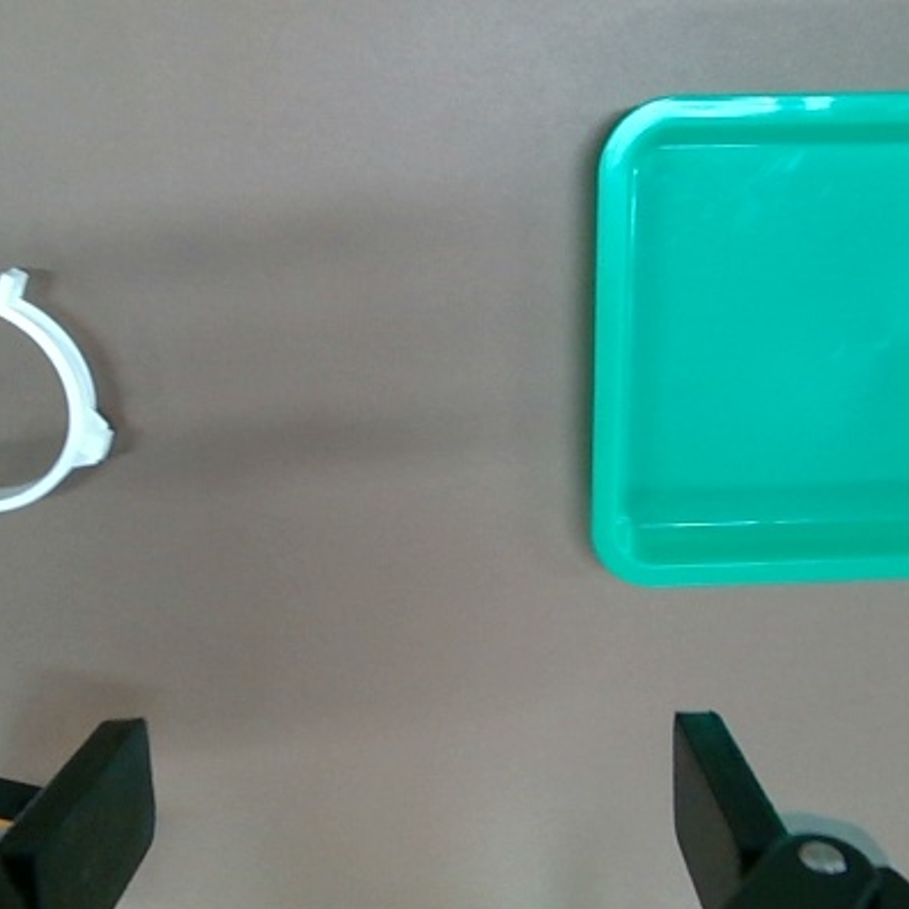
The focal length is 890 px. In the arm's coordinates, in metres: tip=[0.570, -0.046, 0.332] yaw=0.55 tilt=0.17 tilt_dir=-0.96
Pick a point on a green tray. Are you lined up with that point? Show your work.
Green tray: pixel (896, 340)
Spot straight below the gripper: (439, 347)
Offset right in the image ≈ 0.254 m
Offset up in the image ≈ 0.000 m
Image right, in the arm's axes = (cos(yaw), sin(yaw)) = (cos(0.55), sin(0.55)) = (0.853, 0.523)
Image up, in the arm's axes = (-sin(yaw), cos(yaw)) = (-0.523, 0.853)
Move = offset right × image right + offset up × image up = 0.254 × (0.853, 0.523) + 0.000 × (-0.523, 0.853) = (0.217, 0.133) m
Target = tip + move = (0.570, -0.046) + (0.217, 0.133) = (0.787, 0.087) m
Length of the move = √(0.217² + 0.133²) = 0.255 m
Lined up (within 0.02 m)? 0.255 ≥ 0.02, so no
